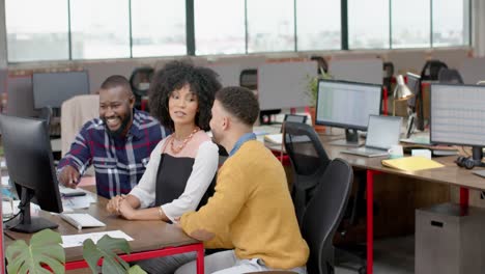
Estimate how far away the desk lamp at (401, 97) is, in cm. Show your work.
Edge pixels: (398, 74), (397, 115)
True size ~ 25.7 cm
Size in the image = sqrt((398 - 397)**2 + (115 - 74)**2) = 41 px
Focal length ~ 920 px
Distance from the camera = focal length * true size / size in the image = 920 * 25.7 / 41 = 576.7 cm
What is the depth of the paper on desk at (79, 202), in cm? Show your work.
Edge pixels: (62, 204), (96, 199)
True size ~ 14.3 cm
Size in the image = sqrt((96 - 62)**2 + (204 - 199)**2) = 34 px
Distance from the camera = focal length * true size / size in the image = 920 * 14.3 / 34 = 386.9 cm
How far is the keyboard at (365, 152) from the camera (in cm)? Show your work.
Edge pixels: (346, 149), (387, 155)
True size ~ 24.4 cm
Size in the image = sqrt((387 - 346)**2 + (155 - 149)**2) = 41 px
Distance from the camera = focal length * true size / size in the image = 920 * 24.4 / 41 = 547.5 cm
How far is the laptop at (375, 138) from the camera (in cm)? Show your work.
Edge pixels: (342, 152), (402, 118)
True size ~ 40.7 cm
Size in the image = sqrt((402 - 342)**2 + (152 - 118)**2) = 69 px
Distance from the camera = focal length * true size / size in the image = 920 * 40.7 / 69 = 542.7 cm
